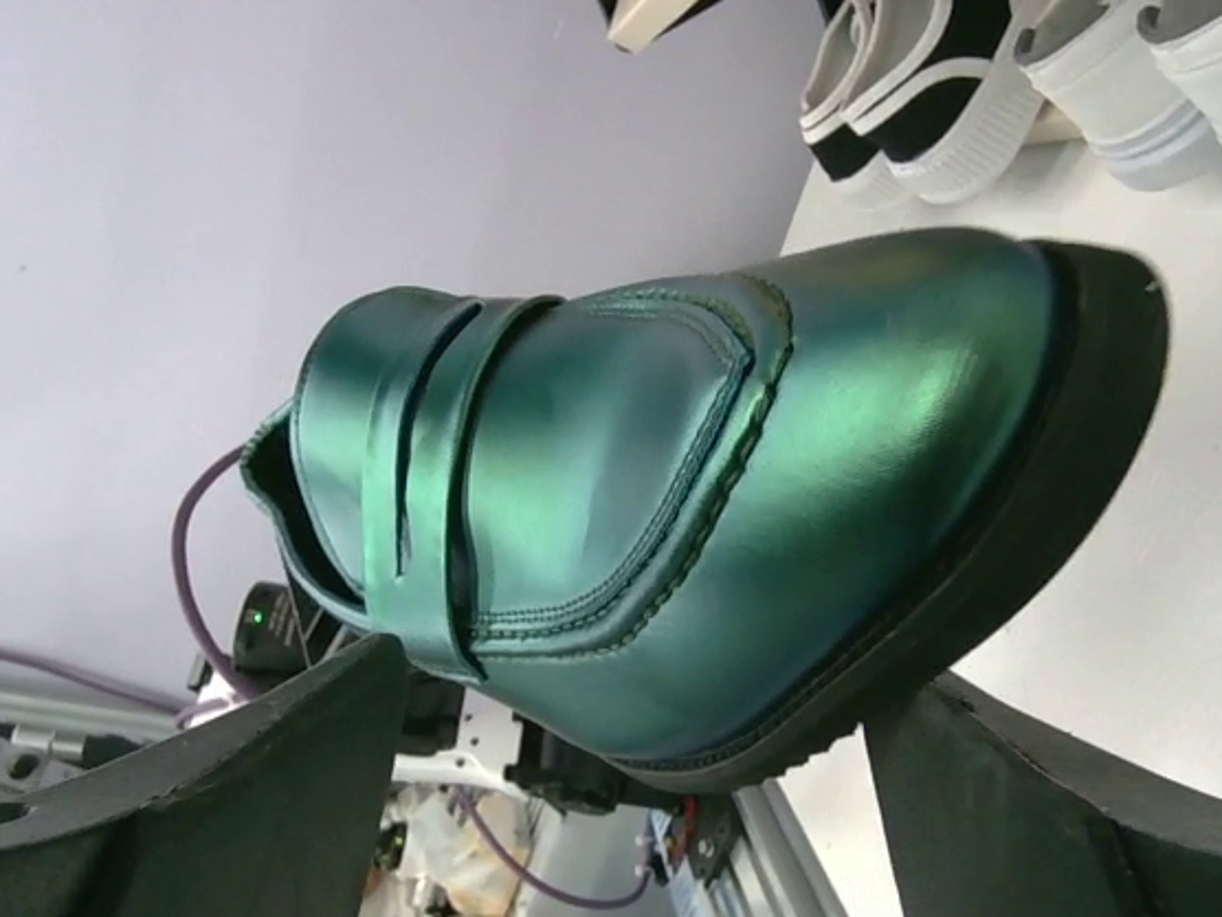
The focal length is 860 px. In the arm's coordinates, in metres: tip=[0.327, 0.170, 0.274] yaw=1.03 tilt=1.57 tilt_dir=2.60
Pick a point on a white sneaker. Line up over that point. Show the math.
White sneaker: at (1084, 58)
Where the gripper would land: right of the image
Offset right in the image ≈ 0.070 m, after correcting for the viewing angle (in raw pixels, the point is left of the landing spot)
Offset up in the image ≈ 0.253 m
Image right, in the arm's axes = (cos(yaw), sin(yaw)) = (cos(1.03), sin(1.03)) = (0.515, 0.857)
Image up, in the arm's axes = (-sin(yaw), cos(yaw)) = (-0.857, 0.515)
Move = offset right × image right + offset up × image up = 0.070 × (0.515, 0.857) + 0.253 × (-0.857, 0.515) = (-0.181, 0.190) m
Target = tip + move = (0.327, 0.170) + (-0.181, 0.190) = (0.146, 0.360) m
Distance to move = √((-0.181)² + 0.190²) = 0.262 m
Already lined up (within 0.02 m)? 0.262 ≥ 0.02, so no
